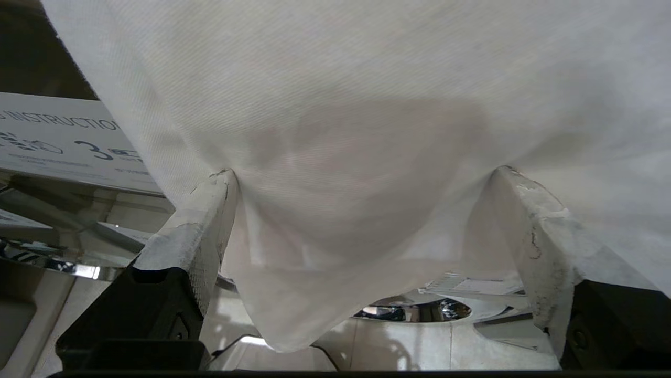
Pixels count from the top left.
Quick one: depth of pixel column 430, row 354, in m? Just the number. 1.18
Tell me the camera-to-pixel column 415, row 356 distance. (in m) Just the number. 1.18
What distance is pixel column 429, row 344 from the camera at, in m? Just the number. 1.18
